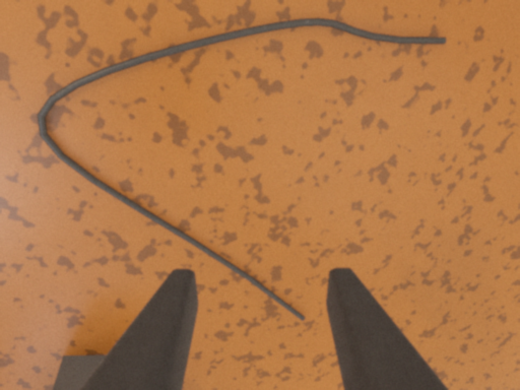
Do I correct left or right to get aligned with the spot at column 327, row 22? right
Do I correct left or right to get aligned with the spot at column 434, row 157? right
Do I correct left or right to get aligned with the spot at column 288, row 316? right
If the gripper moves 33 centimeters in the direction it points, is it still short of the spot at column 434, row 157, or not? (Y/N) N
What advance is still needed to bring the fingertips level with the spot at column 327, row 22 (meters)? 0.121
